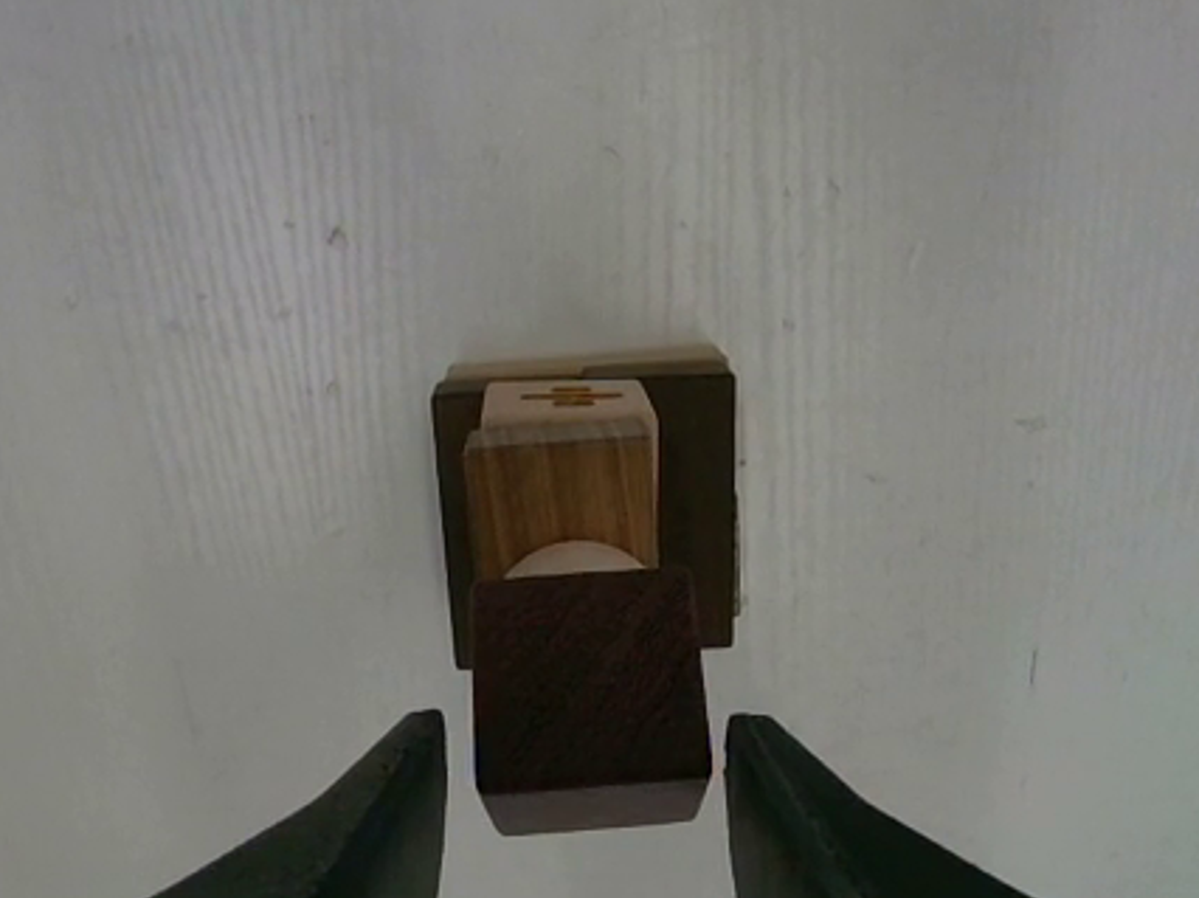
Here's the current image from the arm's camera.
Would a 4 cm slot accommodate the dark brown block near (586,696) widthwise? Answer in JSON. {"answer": true}
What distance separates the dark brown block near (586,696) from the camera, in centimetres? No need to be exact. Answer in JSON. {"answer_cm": 14}
